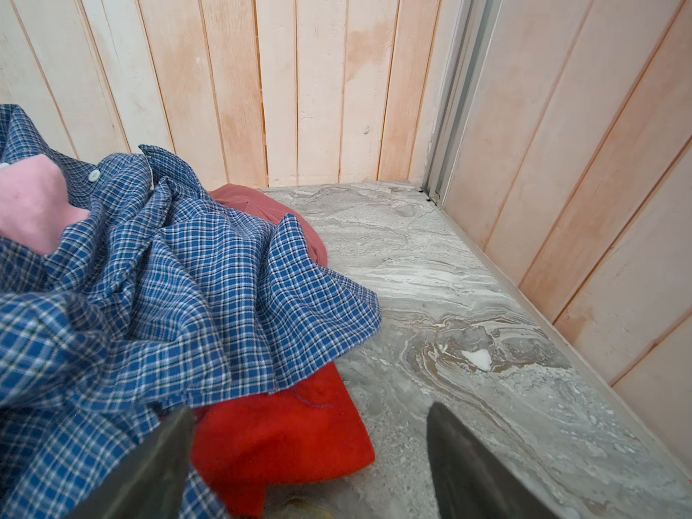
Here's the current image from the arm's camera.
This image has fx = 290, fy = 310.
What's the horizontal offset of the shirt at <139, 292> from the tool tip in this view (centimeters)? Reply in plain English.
The side-to-side move that centers the gripper on the shirt at <139, 292> is 10.1 centimeters left.

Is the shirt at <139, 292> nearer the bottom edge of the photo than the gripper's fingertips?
No.

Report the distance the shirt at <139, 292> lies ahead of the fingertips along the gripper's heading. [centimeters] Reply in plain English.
Moving straight along its axis, the tool tip reaches the level of the shirt at <139, 292> after 8.5 centimeters.

